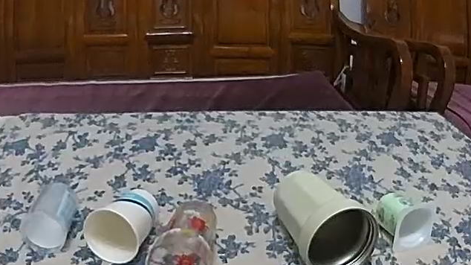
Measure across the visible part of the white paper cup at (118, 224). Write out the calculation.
True size ~ 9.2 cm
Edge pixels: (100, 256), (138, 190)
Size in pixels = sqrt((138 - 100)**2 + (256 - 190)**2) = 76 px
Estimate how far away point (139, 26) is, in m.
1.515
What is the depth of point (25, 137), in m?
0.825
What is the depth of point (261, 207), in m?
0.625
